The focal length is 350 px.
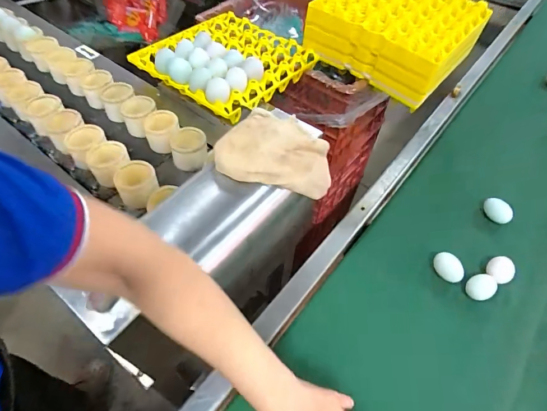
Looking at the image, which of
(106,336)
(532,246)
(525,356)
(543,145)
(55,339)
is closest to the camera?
(106,336)

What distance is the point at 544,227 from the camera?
0.71 m

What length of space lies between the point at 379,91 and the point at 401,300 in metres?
0.43

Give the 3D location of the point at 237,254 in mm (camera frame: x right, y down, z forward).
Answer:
(-52, 70, 505)

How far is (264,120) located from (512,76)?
900 millimetres

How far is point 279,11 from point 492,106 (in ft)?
2.08

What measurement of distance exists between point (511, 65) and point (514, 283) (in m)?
0.75

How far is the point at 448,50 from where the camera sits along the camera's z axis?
2.147 feet

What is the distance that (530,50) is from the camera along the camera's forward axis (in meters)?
1.10

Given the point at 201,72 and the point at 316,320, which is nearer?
the point at 316,320

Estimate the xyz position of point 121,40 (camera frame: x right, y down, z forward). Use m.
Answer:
(-0.674, -0.731, 1.550)

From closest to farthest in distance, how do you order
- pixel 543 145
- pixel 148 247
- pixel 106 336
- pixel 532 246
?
pixel 148 247 → pixel 106 336 → pixel 532 246 → pixel 543 145

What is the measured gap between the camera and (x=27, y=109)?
642 mm

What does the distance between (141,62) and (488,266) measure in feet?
2.54

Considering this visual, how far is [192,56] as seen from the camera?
707 mm

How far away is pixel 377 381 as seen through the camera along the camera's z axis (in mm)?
567

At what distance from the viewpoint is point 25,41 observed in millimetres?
756

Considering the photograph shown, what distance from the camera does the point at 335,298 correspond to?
24.73 inches

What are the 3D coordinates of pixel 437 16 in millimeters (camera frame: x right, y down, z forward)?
(340, -391, 723)

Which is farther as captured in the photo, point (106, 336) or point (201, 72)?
point (201, 72)

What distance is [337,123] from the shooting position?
772mm

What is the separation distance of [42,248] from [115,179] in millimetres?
302

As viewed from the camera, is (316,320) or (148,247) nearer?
(148,247)
